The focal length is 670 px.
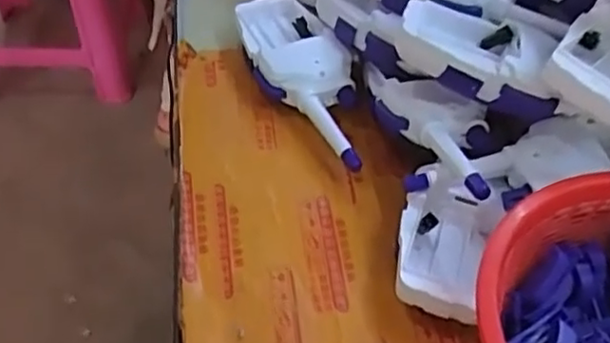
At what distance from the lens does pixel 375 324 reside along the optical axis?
36.8 centimetres

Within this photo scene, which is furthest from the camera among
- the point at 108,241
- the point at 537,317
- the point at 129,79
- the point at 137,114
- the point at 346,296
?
the point at 129,79

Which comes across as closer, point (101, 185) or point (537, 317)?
point (537, 317)

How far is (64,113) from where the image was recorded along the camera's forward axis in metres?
1.38

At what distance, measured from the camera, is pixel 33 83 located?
1.39m

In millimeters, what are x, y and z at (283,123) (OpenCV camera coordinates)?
(-15, -34, 466)

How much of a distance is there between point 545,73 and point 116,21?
131.2 cm

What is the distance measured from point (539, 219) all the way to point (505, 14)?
149 mm

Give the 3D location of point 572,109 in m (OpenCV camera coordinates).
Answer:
(0.153, -0.035, 0.386)

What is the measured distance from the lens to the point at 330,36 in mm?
479

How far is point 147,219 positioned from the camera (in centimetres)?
123.2

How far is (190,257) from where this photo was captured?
386mm

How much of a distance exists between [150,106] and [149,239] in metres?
0.30

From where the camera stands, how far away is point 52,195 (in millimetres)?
1313

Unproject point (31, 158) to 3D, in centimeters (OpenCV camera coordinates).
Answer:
(-55.7, -2.7, 135.3)

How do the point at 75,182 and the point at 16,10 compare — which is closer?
the point at 75,182

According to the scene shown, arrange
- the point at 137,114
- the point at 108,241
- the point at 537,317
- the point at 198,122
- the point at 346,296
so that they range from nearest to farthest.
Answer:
1. the point at 537,317
2. the point at 346,296
3. the point at 198,122
4. the point at 108,241
5. the point at 137,114

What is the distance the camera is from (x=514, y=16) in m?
0.41

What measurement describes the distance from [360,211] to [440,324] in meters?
0.09

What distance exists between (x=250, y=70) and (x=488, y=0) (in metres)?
0.17

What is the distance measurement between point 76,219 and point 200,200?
944mm

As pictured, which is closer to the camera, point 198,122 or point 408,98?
point 408,98

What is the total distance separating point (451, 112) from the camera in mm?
399
